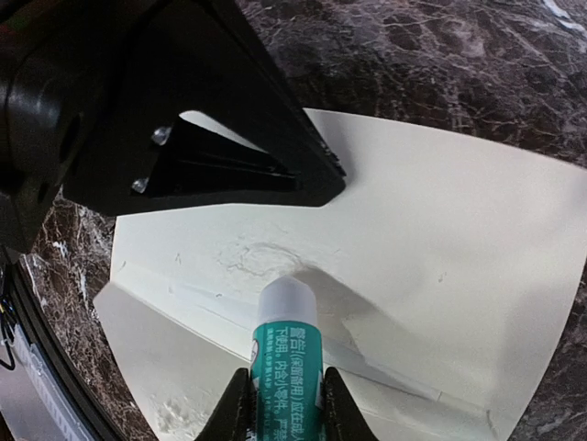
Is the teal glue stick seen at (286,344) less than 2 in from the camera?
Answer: No
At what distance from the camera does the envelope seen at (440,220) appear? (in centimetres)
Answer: Maybe 9.8 cm.
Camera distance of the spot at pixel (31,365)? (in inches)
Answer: It's 9.7 in away.
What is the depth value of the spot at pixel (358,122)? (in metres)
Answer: 0.111 m from the camera.
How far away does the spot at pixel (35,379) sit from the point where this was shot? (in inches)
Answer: Close to 9.7 in.
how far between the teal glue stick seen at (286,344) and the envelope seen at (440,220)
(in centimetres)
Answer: About 6.5 cm, straight-line.
